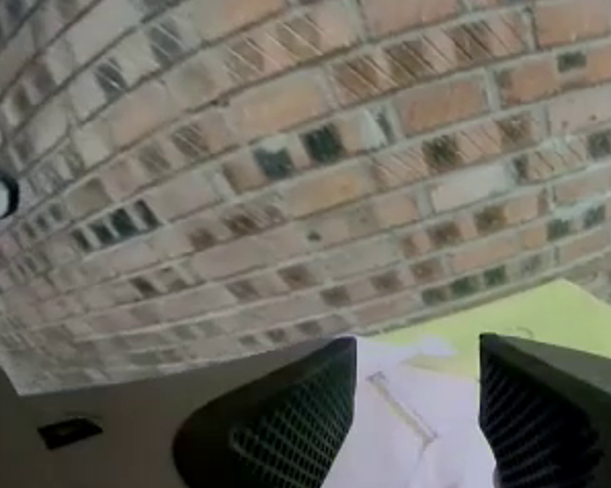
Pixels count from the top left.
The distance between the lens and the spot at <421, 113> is 328 millimeters.
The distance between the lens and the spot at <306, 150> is 385 millimeters.
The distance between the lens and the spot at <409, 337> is 539 millimeters.
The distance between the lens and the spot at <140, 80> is 371 millimeters.
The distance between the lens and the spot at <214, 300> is 584 millimeters.
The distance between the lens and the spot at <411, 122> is 337 millimeters.
